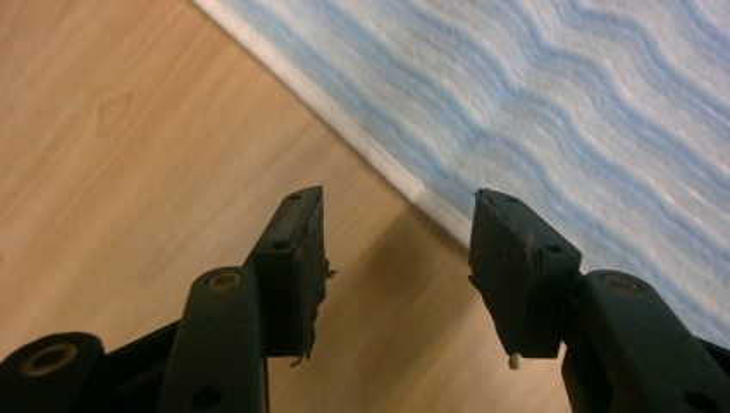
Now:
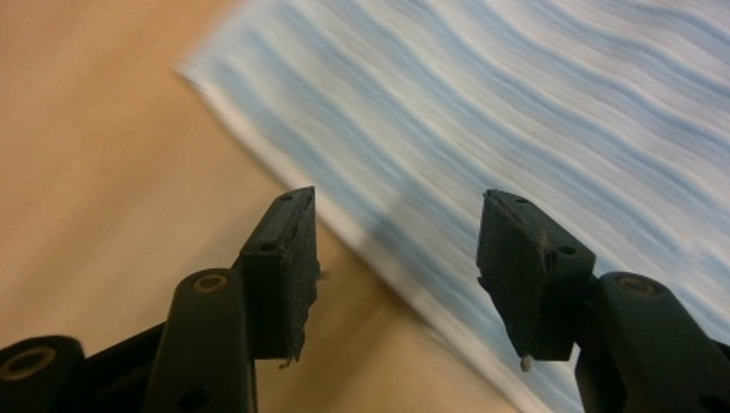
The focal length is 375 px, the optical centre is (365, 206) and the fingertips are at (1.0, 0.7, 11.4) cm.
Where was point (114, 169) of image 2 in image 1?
[119, 133]
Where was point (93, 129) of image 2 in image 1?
[100, 92]
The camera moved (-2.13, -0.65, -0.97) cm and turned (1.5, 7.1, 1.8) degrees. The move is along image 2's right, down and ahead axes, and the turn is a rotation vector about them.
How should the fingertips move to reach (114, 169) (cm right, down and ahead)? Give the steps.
Match in image 1: (119, 133)
Lens distortion: small
With the camera's turn undone = (119, 133) rotated by (-1.5, -7.1, -1.8) degrees = (45, 146)
Parallax in x = 45 - 114 = -69 px
Pixels from centre = 45 - 365 = -320 px
Depth = (focal length * move right - pixels from centre * move ahead) / parallax = (375 * (-2.13) - (-320) * (-0.97)) / (-69) = (-798.75 - 310.4) / (-69) = -1109.15 / (-69) = 16.1 cm
Right of the camera = (x - centre x) * depth / focal length = (114 - 365) * 16.1 / 375 = -10.8 cm
Down from the camera = (y - centre y) * depth / focal length = (169 - 206) * 16.1 / 375 = -1.6 cm
From the fingertips = (right, down, depth) - fingertips = (-10.8, -1.6, 16.1) - (1.0, 0.7, 11.4) = (-11.8, -2.3, 4.7) cm
Between the fingers? no
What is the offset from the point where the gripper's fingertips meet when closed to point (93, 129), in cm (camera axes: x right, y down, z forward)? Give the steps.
Match in image 1: (100, 92)
Lens distortion: small
With the camera's turn undone = (100, 92) rotated by (-1.5, -7.1, -1.8) degrees = (22, 101)
Parallax in x = 22 - 93 = -71 px
Pixels from centre = 22 - 365 = -343 px
Depth = (focal length * move right - pixels from centre * move ahead) / parallax = (375 * (-2.13) - (-343) * (-0.97)) / (-71) = (-798.75 - 332.71) / (-71) = -1131.46 / (-71) = 15.9 cm
Right of the camera = (x - centre x) * depth / focal length = (93 - 365) * 15.9 / 375 = -11.5 cm
Down from the camera = (y - centre y) * depth / focal length = (129 - 206) * 15.9 / 375 = -3.3 cm
From the fingertips = (right, down, depth) - fingertips = (-11.5, -3.3, 15.9) - (1.0, 0.7, 11.4) = (-12.5, -4.0, 4.5) cm
Between the fingers? no
